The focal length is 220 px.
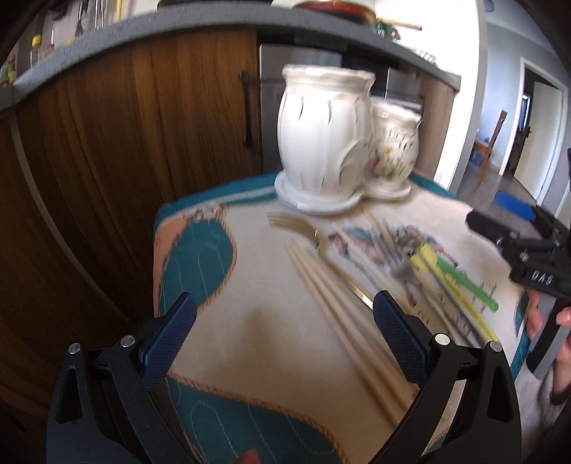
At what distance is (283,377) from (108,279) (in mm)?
497

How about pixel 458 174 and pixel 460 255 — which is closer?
pixel 460 255

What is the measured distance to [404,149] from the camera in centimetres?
19.7

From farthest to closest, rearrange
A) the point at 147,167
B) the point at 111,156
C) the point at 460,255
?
1. the point at 147,167
2. the point at 111,156
3. the point at 460,255

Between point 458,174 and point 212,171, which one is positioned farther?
point 458,174

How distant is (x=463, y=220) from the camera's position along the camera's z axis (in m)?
0.239

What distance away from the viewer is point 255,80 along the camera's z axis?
329mm

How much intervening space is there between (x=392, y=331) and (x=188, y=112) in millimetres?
398

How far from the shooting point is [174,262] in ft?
0.602

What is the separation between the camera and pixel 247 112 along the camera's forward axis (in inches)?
13.77

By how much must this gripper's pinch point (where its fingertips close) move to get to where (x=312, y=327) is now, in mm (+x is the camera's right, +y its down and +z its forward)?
(22, 31, 16)

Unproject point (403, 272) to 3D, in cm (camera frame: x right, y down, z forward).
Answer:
(11.2, 3.6, 18.0)

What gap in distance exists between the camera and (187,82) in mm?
274

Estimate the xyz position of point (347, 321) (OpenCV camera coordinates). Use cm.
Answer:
(4.8, 6.4, 14.8)

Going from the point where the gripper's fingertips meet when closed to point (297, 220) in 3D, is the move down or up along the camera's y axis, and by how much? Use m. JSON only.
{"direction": "up", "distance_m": 0.050}

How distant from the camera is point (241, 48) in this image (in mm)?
275

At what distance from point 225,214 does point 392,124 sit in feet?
0.669

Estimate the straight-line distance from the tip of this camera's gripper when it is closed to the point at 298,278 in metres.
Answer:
0.050

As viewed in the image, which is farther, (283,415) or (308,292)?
(308,292)

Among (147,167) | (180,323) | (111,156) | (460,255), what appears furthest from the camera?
(147,167)

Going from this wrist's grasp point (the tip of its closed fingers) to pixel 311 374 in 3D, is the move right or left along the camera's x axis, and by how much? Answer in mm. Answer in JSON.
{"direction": "right", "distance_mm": 19}

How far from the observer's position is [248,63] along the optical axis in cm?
30.2

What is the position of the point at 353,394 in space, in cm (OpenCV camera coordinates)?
(4.5, 10.1, 10.7)

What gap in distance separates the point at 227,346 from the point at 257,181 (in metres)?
0.216

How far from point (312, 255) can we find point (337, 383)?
0.375ft

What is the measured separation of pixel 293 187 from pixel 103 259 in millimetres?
438

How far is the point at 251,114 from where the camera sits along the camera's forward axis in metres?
0.370
